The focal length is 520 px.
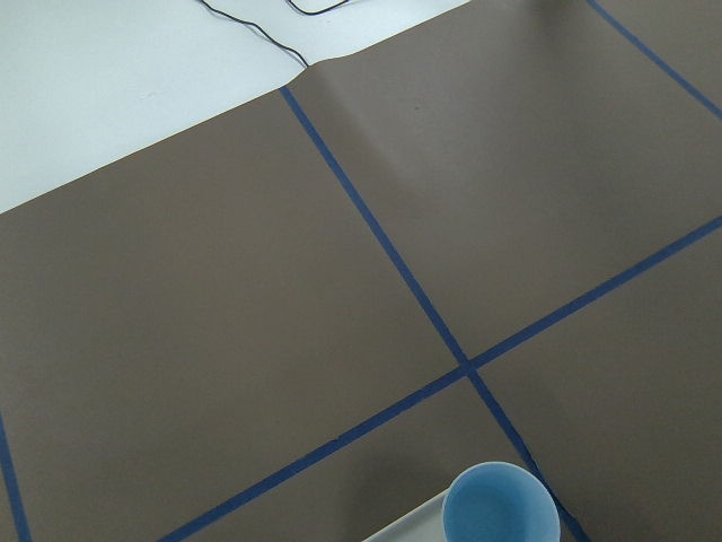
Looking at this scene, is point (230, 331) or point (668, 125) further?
point (668, 125)

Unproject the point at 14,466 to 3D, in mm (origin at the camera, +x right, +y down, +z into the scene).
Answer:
(-309, 171, 463)

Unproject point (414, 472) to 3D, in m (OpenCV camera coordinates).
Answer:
(0.044, 0.166, 0.439)

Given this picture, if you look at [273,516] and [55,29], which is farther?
[55,29]

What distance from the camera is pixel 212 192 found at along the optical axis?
0.572 meters

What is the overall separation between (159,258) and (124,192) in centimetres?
9.8

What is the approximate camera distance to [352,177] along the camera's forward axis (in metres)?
0.568

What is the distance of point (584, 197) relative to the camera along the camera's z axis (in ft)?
1.770

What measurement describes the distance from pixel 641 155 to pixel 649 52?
153 millimetres

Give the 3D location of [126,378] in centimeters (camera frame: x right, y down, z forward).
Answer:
(-21.9, 9.8, 49.0)

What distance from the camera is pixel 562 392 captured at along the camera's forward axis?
45.8cm

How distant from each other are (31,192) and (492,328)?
2.085ft

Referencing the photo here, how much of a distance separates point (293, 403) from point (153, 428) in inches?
4.99

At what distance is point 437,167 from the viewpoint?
567 millimetres

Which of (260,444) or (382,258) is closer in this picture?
(260,444)

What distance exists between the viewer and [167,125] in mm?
751

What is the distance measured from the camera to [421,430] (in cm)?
45.3

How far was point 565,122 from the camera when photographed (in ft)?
1.906

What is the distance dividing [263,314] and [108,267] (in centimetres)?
17.6

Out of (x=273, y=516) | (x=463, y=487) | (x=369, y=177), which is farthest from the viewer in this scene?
(x=369, y=177)

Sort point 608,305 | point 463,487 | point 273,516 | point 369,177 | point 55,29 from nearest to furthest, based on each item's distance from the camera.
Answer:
point 463,487, point 273,516, point 608,305, point 369,177, point 55,29

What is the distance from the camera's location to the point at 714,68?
600mm

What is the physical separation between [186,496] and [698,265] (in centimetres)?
51.2
